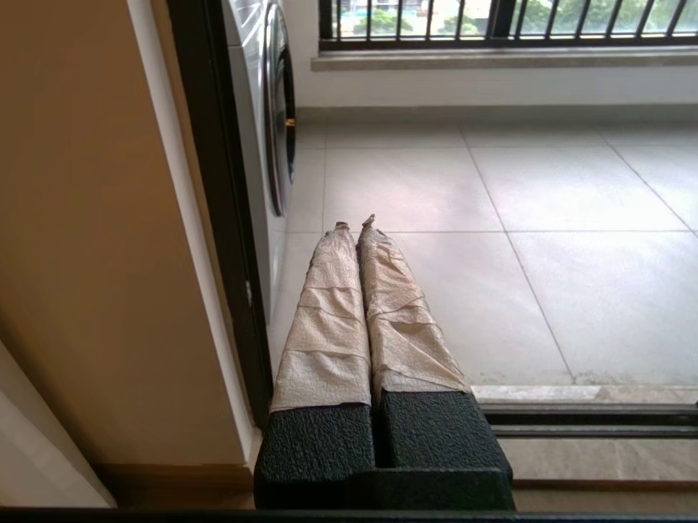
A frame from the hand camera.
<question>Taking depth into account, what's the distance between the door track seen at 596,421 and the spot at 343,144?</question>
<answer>1446 mm</answer>
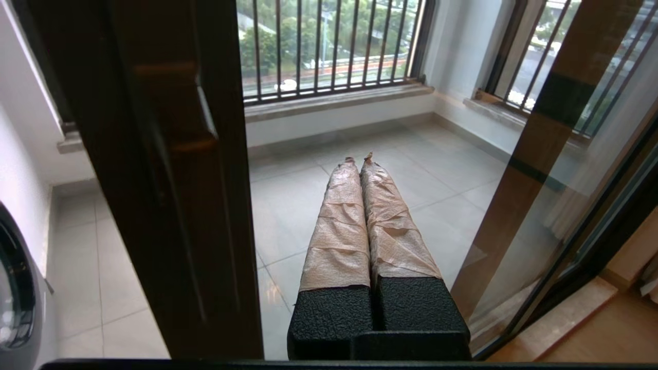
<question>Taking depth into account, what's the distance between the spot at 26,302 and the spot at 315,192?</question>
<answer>1304 mm</answer>
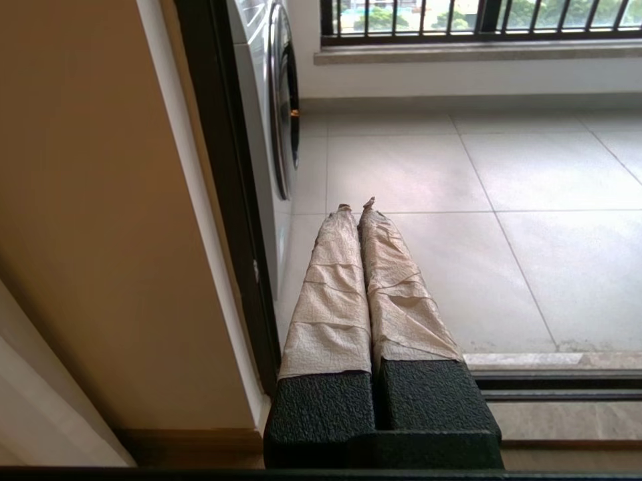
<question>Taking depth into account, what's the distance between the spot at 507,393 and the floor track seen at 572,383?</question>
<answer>162 mm</answer>
